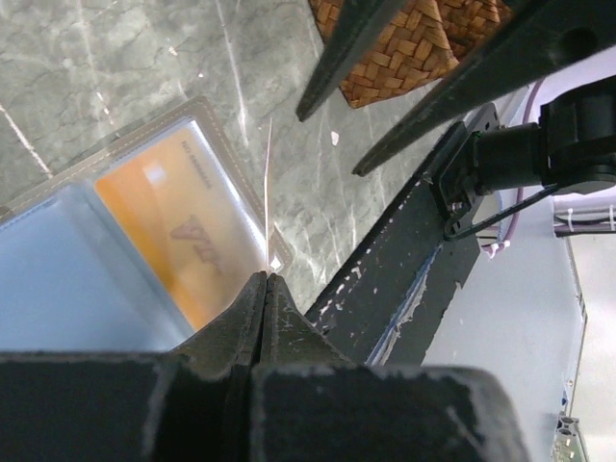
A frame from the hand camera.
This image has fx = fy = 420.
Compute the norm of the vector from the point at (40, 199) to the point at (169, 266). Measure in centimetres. approx 6 cm
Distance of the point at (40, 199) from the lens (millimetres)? Maybe 150 mm.
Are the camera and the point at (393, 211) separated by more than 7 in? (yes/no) yes
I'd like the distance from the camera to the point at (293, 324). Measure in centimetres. Close to 10 cm.
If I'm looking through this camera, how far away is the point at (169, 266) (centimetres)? It's about 18 cm away.
